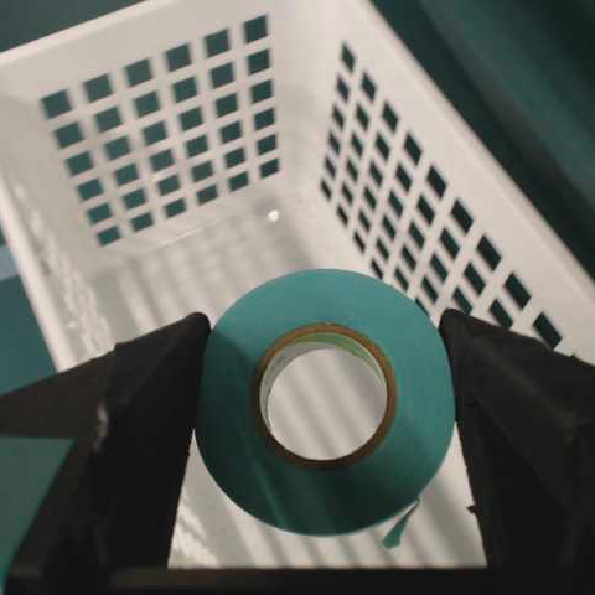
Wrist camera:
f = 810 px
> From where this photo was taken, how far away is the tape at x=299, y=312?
14.8 centimetres
